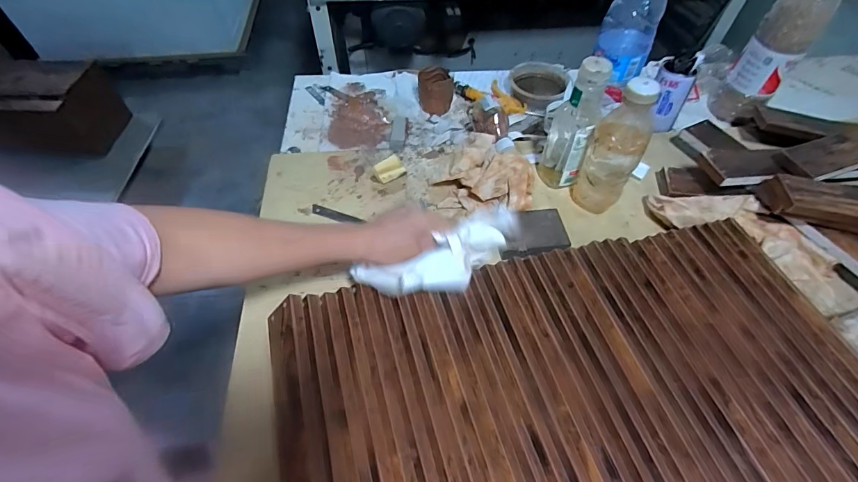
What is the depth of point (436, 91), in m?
0.752
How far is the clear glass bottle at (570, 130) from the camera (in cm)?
60.7
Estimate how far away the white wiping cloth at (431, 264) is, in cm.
49.6
